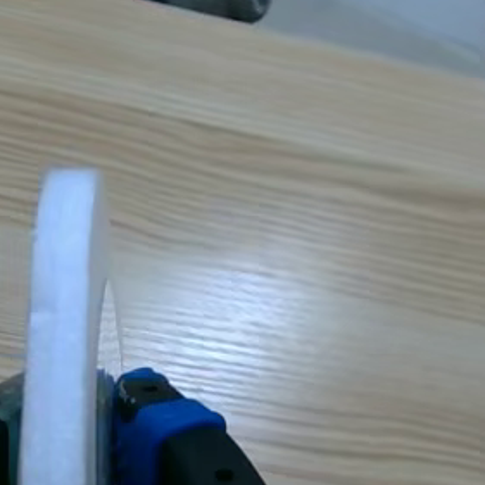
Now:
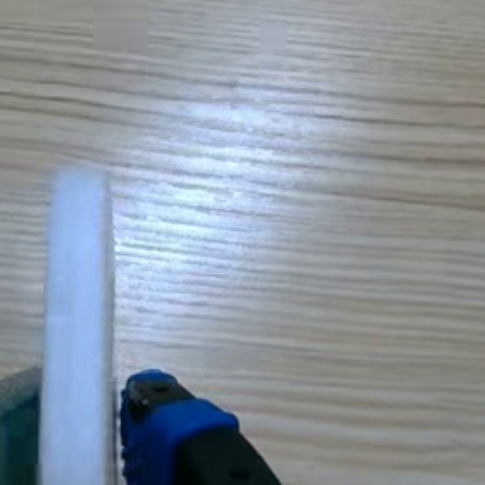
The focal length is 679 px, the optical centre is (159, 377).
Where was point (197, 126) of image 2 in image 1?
hidden
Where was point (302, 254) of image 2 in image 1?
out of view
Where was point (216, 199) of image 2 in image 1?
hidden
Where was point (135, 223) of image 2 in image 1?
hidden
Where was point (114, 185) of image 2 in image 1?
hidden
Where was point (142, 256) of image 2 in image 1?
out of view
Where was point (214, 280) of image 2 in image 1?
out of view
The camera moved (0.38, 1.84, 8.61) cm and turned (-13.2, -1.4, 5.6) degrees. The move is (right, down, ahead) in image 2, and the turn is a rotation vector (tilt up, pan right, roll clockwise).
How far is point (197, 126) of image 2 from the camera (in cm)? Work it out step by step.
In image 1: hidden, so can't triangulate
Estimated depth: about 17.8 cm
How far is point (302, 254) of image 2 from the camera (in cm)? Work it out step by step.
In image 1: out of view, so can't triangulate
Estimated depth: about 17.4 cm
